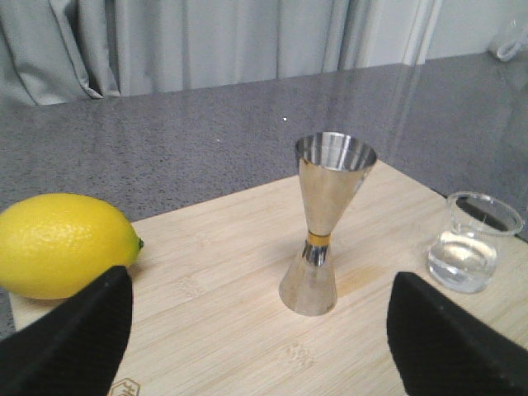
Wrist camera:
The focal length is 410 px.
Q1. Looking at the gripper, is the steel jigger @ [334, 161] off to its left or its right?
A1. right

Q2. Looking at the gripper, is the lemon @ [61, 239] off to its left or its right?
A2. left

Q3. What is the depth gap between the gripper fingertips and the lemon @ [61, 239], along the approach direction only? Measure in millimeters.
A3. 116mm

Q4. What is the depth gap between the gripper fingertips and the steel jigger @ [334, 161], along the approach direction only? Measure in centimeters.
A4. 13.5cm

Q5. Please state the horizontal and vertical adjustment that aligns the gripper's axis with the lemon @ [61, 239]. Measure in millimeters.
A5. left: 116mm, down: 44mm

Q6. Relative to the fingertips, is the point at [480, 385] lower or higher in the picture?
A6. lower

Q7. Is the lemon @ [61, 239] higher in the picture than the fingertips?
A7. yes

